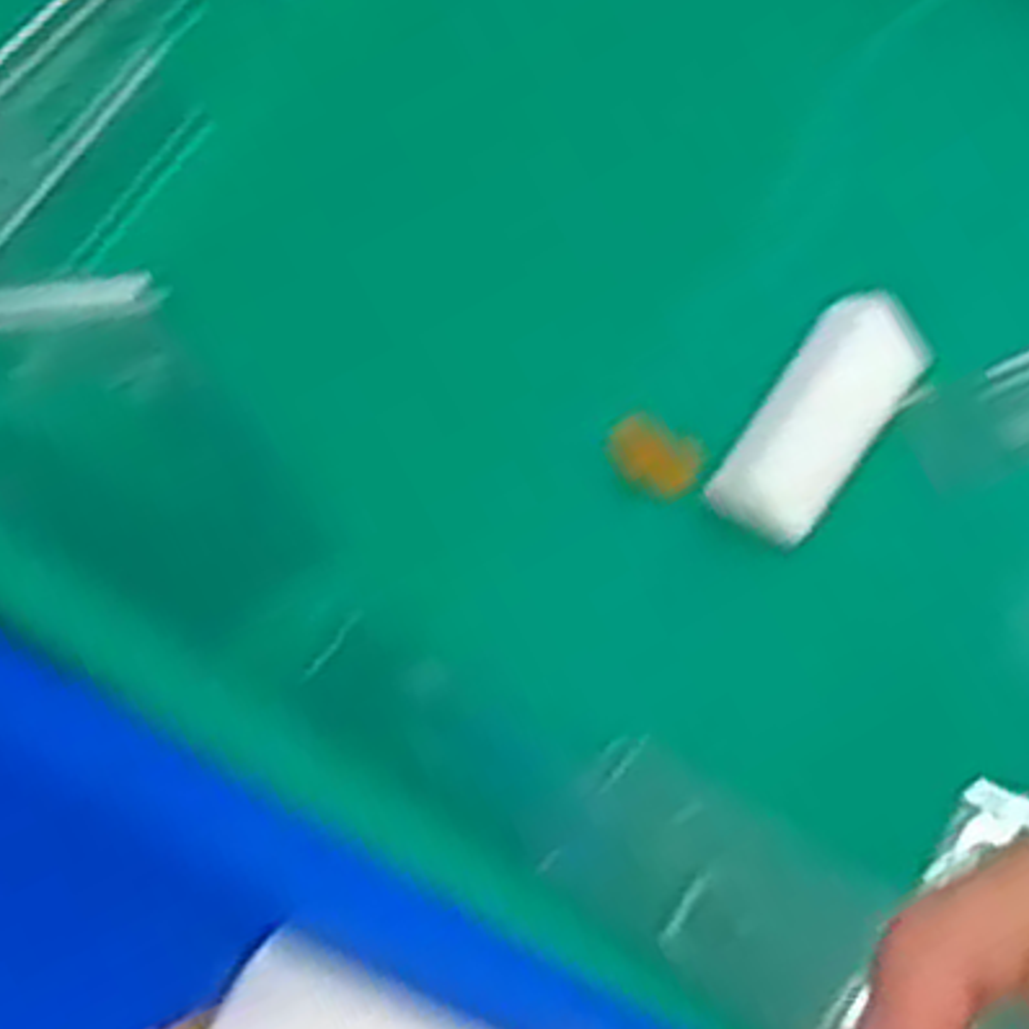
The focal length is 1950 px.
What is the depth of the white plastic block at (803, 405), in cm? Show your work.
Edge pixels: (899, 303), (745, 531)
Actual size: about 5.0 cm
Apparent size = sqrt((899 - 745)^2 + (531 - 303)^2) = 275 px
Depth = focal length * actual size / apparent size = 1950 * 5.0 / 275 = 35.5 cm
